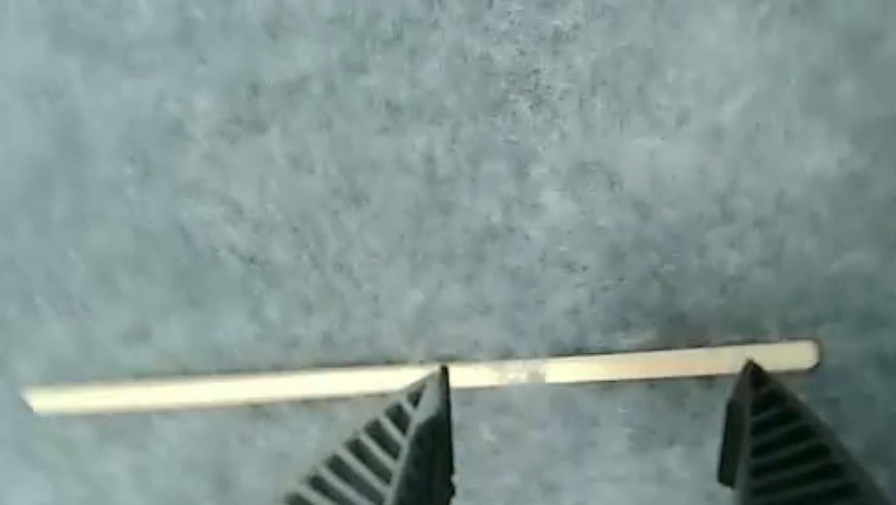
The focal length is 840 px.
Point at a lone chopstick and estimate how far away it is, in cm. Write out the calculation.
Location: (225, 387)
Endpoints: (25, 402), (819, 354)
Size in the image = sqrt((819 - 25)**2 + (402 - 354)**2) = 795 px
True size ~ 17.5 cm
Depth = focal length * true size / size in the image = 840 * 17.5 / 795 = 18.5 cm
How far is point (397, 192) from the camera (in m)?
0.185
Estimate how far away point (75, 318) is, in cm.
20.0
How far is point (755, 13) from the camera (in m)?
0.166
